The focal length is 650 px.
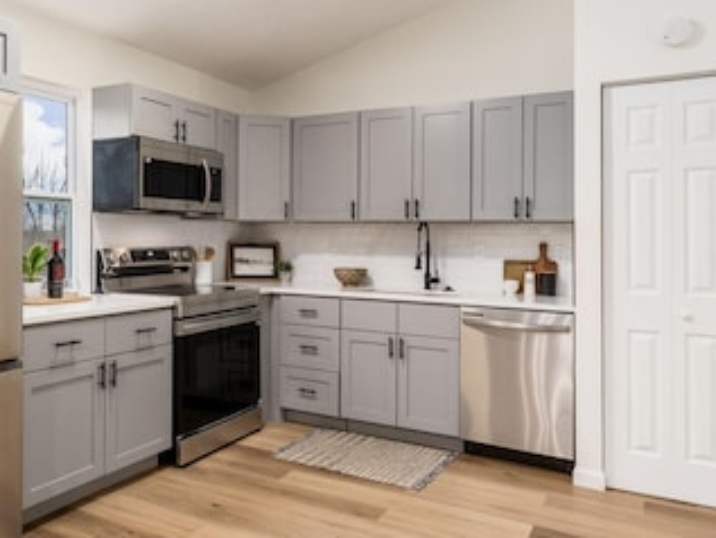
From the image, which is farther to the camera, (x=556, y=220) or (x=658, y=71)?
(x=556, y=220)

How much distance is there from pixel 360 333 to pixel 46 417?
1.98 m

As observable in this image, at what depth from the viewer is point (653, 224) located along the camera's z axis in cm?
333

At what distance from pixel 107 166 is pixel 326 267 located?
193cm

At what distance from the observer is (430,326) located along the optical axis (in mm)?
4053

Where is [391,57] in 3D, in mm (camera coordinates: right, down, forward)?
(250, -1614, 4860)

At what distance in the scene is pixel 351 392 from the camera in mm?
4317

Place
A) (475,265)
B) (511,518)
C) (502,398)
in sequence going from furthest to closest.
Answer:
(475,265) > (502,398) > (511,518)

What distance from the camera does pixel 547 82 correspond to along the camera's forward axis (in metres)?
4.37

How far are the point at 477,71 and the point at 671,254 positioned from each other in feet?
6.42

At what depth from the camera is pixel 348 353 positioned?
4.31 meters

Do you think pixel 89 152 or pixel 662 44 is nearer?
pixel 662 44

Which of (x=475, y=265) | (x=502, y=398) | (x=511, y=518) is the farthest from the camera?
(x=475, y=265)

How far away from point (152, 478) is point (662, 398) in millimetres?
2671

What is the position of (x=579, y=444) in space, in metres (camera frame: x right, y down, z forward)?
(1.16, 0.91, 3.58)

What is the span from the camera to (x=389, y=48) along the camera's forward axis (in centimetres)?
486

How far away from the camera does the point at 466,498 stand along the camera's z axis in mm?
3383

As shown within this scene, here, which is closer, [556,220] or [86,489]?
[86,489]

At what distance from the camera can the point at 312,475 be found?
3629mm

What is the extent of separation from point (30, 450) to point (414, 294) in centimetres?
236

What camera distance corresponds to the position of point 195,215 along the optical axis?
14.4ft

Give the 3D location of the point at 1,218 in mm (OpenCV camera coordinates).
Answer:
(-1441, -208, 2528)

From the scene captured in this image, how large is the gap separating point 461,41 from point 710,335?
255 centimetres
